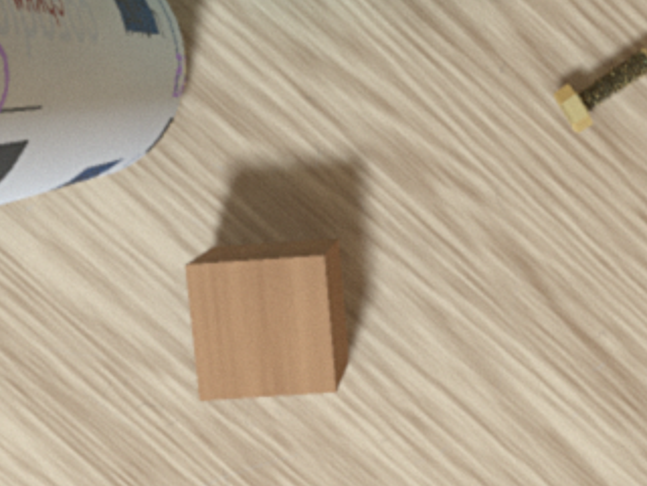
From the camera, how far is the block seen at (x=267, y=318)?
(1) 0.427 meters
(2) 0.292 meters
(2) 0.292 meters
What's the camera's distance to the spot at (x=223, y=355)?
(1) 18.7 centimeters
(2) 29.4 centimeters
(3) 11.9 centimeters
(2) 29.4 centimeters
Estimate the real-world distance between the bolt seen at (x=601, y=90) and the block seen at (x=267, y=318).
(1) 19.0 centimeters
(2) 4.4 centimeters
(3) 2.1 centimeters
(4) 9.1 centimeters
(4) 9.1 centimeters
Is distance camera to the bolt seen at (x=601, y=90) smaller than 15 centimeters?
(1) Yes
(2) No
(2) No
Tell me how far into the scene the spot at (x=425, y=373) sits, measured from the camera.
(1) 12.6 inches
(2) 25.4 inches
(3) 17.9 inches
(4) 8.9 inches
(1) 12.6 inches
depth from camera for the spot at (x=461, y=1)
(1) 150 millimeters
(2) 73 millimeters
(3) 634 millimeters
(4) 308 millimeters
(4) 308 millimeters
